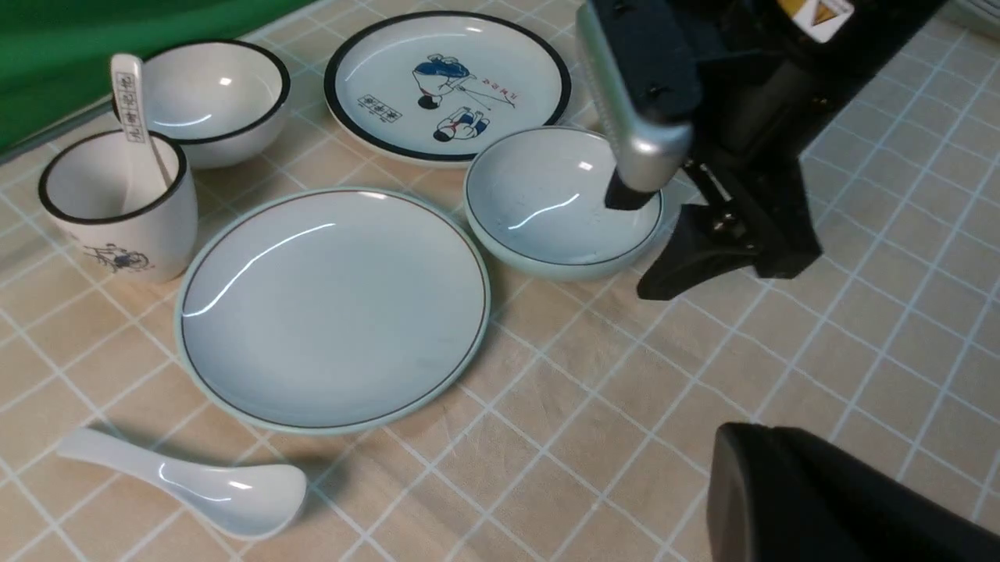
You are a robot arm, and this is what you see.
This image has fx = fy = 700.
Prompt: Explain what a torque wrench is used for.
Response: A torque wrench is used to tighten a nut or bolt to a specific torque.

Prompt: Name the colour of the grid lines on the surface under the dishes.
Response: The grid lines are white.

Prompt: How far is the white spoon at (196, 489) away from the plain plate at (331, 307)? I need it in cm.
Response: 12.5 cm

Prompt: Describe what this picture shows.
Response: A dark robotic gripper reaches over a tan checked surface set with pale plates, bowls, a cup and spoons.

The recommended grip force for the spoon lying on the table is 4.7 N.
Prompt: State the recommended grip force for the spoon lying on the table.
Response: The recommended grip force is 4.7 N.

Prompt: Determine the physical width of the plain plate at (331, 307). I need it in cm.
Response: 18.0 cm

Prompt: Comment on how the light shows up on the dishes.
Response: The light leaves bright, curved reflections on the glossy dishes.

